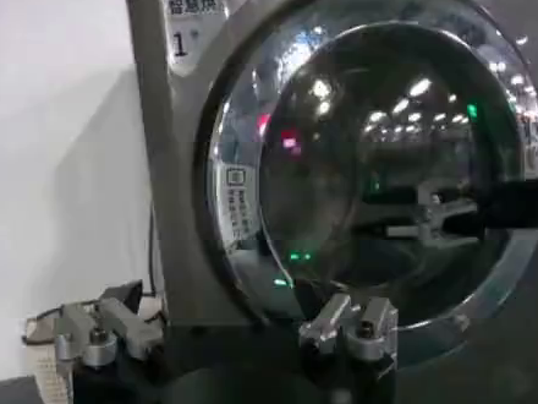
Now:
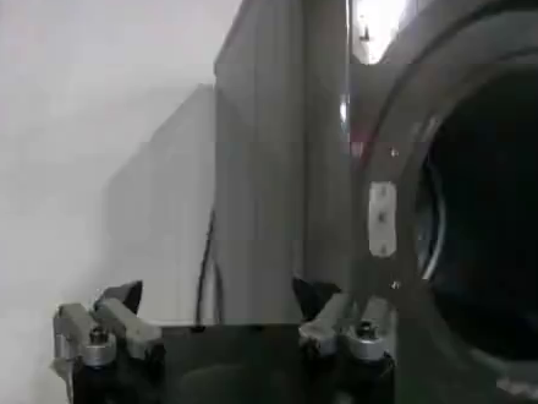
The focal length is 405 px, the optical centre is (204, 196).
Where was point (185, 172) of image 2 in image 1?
[120, 154]
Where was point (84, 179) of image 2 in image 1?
[29, 176]
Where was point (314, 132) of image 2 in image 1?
[154, 137]
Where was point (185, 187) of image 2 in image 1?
[122, 169]
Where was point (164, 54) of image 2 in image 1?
[84, 46]
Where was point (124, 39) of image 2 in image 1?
[44, 38]
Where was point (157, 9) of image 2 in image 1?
[71, 2]
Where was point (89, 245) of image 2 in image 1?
[44, 234]
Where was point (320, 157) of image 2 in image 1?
[161, 157]
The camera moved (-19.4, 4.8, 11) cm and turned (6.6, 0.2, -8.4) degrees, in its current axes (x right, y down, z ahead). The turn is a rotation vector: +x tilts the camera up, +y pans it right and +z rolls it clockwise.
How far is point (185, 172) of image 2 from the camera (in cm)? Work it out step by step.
Same point in image 1: (120, 154)
Lens distortion: small
Corrected for the turn = (120, 154) rotated by (-6.6, -0.2, 8.4) degrees = (123, 189)
Shift in x = 123 - 185 = -62 px
Pixels from centre = 123 - 204 = -81 px
Depth = (focal length * move right - pixels from centre * move ahead) / shift = (405 * (-19.4) - (-81) * 11) / (-62) = (-7857 - (-891)) / (-62) = -6966 / (-62) = 112.4 cm
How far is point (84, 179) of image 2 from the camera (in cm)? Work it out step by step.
Same point in image 1: (29, 176)
Lens distortion: small
Corrected for the turn = (29, 176) rotated by (-6.6, -0.2, 8.4) degrees = (29, 197)
Shift in x = 29 - 84 = -55 px
Pixels from centre = 29 - 204 = -175 px
Depth = (focal length * move right - pixels from centre * move ahead) / shift = (405 * (-19.4) - (-175) * 11) / (-55) = (-7857 - (-1925)) / (-55) = -5932 / (-55) = 107.9 cm
